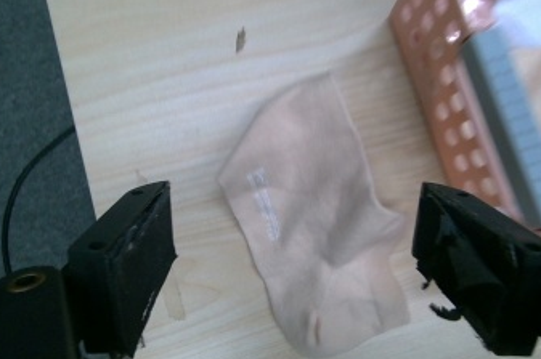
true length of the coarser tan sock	15 cm
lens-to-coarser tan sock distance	21 cm
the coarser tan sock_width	8 cm
